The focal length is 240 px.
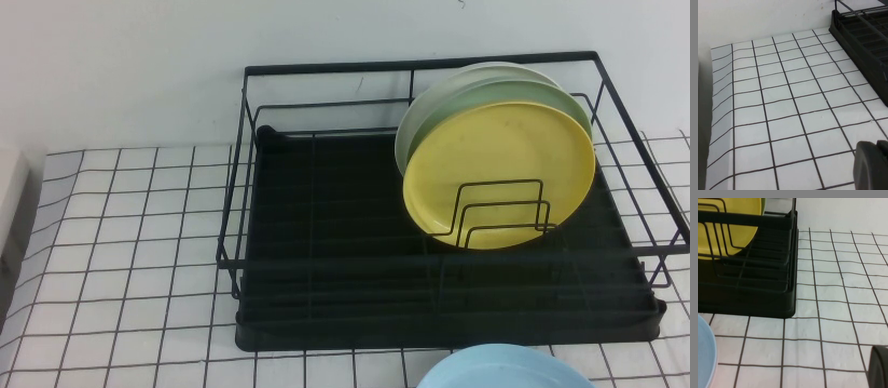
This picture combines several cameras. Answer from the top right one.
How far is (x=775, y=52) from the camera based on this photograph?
48.1 cm

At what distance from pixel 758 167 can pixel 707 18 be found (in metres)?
0.337

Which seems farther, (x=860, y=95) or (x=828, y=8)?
(x=828, y=8)

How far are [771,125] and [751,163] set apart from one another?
61 millimetres

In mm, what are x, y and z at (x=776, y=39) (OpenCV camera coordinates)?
(-36, -121, 525)

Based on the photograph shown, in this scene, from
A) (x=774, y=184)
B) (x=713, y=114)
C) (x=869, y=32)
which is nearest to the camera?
(x=774, y=184)

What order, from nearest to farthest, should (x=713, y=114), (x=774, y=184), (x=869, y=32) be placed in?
1. (x=774, y=184)
2. (x=713, y=114)
3. (x=869, y=32)

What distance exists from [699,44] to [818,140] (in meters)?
0.346

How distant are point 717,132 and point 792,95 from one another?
0.123m

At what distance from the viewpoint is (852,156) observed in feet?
0.920

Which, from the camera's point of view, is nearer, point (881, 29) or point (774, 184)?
point (774, 184)

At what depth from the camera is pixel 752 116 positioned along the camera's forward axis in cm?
33.9

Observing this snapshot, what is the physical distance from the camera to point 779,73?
421mm

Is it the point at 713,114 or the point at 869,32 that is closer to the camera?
the point at 713,114

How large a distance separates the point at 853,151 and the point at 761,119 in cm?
12.8

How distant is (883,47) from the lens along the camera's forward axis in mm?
447

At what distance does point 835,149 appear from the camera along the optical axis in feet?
0.946

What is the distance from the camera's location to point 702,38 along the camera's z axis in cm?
49.8

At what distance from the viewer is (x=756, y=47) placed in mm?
502

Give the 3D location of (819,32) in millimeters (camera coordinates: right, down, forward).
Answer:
(59, -138, 538)

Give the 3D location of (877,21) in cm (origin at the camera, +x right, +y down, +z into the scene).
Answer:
(18.1, -15.8, 53.4)

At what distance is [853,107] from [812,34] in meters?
0.243

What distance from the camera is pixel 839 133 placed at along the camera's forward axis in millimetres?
308
